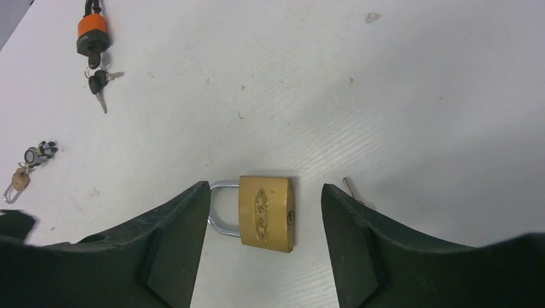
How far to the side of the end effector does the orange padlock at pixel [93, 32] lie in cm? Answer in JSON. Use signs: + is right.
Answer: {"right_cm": -22.5}
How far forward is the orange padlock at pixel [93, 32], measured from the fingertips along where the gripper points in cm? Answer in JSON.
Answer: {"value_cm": 26.8}
